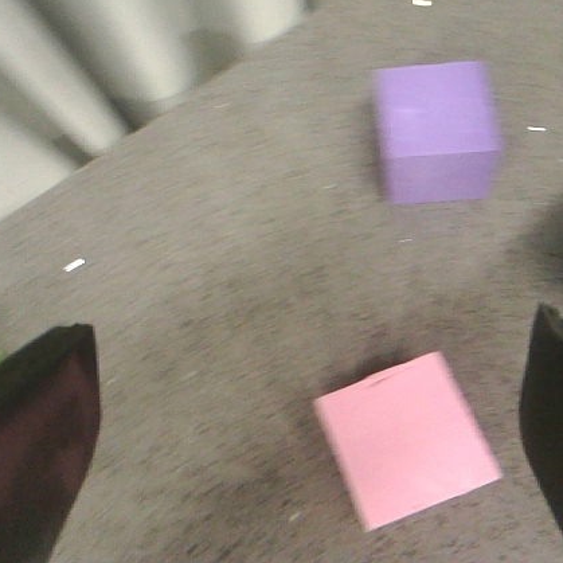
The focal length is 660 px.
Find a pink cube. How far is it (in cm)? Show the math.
Pixel: (410, 449)
Endpoints: (338, 466), (470, 412)
Size in pixels = sqrt((470 - 338)^2 + (466 - 412)^2) = 143 px
True size ≈ 6.3 cm
Distance = focal length * true size / size in pixels = 660 * 6.3 / 143 = 29.1 cm
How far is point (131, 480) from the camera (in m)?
0.352
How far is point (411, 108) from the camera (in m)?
0.364
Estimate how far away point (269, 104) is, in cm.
44.6
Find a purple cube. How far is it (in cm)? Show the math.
Pixel: (440, 140)
Endpoints: (433, 65), (444, 199)
Size in pixels = sqrt((444 - 433)^2 + (199 - 65)^2) = 134 px
True size ≈ 7.8 cm
Distance = focal length * true size / size in pixels = 660 * 7.8 / 134 = 38.4 cm
